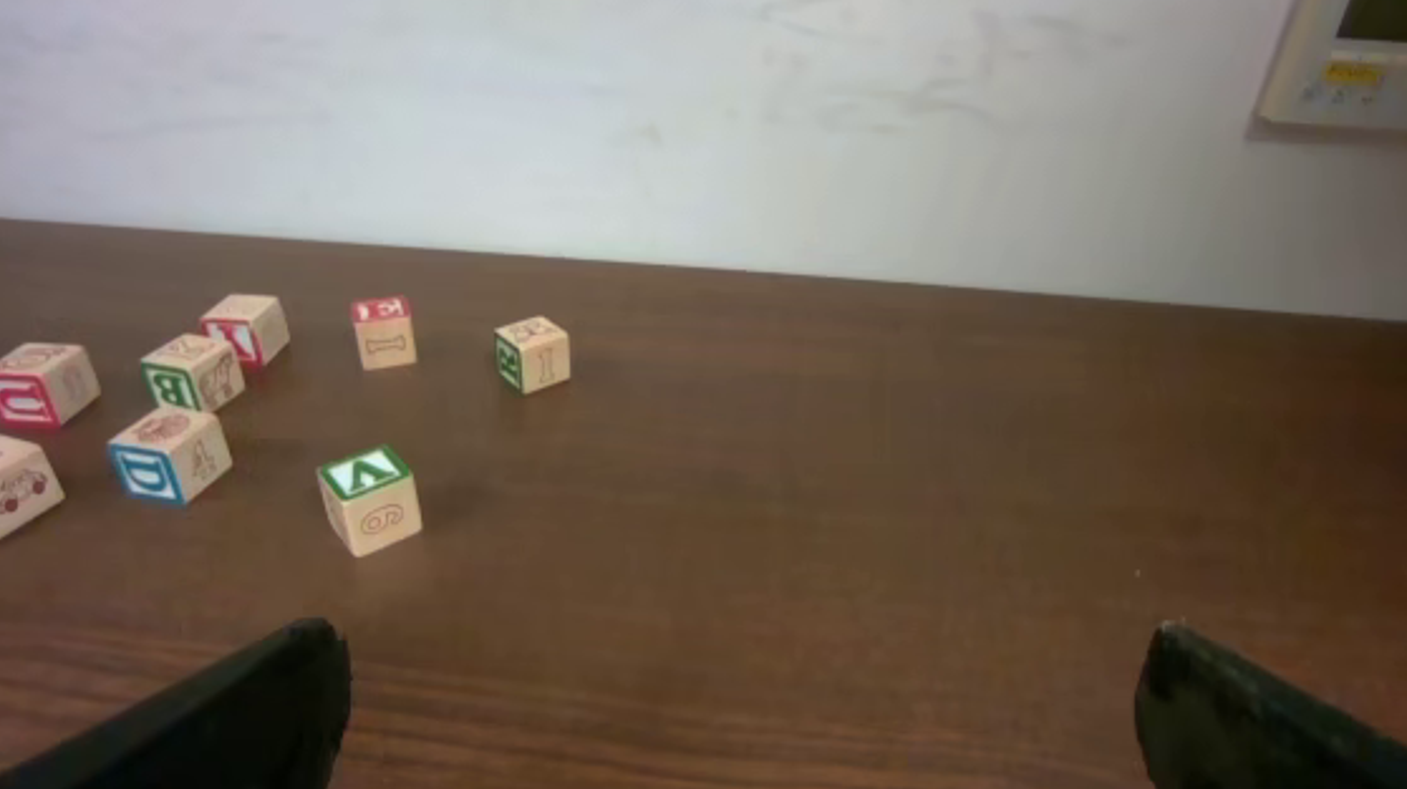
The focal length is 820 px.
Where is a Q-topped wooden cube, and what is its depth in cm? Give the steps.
Position in the image: (530, 341)
Opposite edges: (533, 318), (533, 391)
Size in pixels = 391 - 318 = 73 px
Physical size ≈ 4.1 cm
Depth = focal length · physical size / size in pixels = 820 · 4.1 / 73 = 46.1 cm
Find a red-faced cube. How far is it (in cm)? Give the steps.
Position in the image: (36, 381)
Opposite edges: (22, 345), (62, 424)
Size in pixels = √((62 - 22)² + (424 - 345)²) = 89 px
Physical size ≈ 4.5 cm
Depth = focal length · physical size / size in pixels = 820 · 4.5 / 89 = 41.5 cm
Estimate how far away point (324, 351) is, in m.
0.487
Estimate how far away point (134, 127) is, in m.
0.598
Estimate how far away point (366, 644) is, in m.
0.303
